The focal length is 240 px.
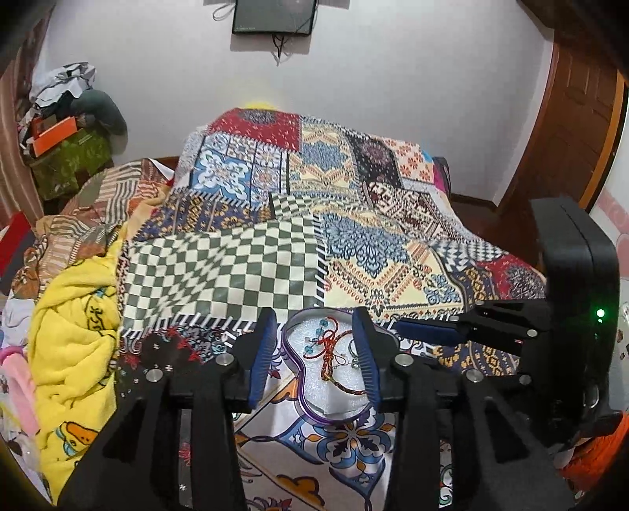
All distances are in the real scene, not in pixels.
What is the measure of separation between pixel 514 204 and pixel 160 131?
2.72 meters

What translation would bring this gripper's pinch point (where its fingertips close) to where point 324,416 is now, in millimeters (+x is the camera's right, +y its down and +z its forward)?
(7, 80, 12)

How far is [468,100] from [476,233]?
999 millimetres

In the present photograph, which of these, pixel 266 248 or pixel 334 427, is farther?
pixel 266 248

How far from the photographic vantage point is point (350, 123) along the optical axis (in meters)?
1.30

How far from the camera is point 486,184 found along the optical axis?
170.7 centimetres

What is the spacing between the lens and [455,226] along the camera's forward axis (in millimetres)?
541

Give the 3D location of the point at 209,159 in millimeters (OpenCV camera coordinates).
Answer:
(-221, -195, 441)

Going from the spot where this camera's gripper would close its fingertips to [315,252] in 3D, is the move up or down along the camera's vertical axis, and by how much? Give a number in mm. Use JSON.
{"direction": "up", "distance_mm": 35}

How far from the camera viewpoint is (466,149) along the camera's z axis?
1.46 meters

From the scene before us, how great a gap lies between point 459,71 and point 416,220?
1.38 metres

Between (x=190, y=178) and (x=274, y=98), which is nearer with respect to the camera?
(x=190, y=178)

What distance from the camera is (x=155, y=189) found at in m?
0.68

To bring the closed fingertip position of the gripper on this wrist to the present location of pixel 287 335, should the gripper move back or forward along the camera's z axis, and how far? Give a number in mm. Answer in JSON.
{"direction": "forward", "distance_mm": 58}

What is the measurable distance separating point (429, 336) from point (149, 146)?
1675 millimetres

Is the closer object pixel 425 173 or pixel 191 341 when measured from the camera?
pixel 191 341

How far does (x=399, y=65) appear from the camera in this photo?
1.02 meters

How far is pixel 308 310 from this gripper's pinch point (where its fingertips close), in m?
0.07

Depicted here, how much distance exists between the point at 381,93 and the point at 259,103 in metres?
0.71

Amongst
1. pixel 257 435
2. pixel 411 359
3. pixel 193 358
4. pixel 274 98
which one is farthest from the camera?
pixel 274 98

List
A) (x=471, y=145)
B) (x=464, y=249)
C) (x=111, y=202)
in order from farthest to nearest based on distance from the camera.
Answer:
(x=471, y=145) → (x=111, y=202) → (x=464, y=249)

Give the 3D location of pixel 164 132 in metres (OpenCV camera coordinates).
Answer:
(-0.915, -0.731, 1.115)

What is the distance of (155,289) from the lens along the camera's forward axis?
24.0cm

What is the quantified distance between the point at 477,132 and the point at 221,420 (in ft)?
6.66

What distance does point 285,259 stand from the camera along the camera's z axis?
248 millimetres

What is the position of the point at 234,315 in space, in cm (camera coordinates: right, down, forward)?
(-7.5, 5.8, 21.0)

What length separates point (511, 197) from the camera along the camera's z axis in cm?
157.0
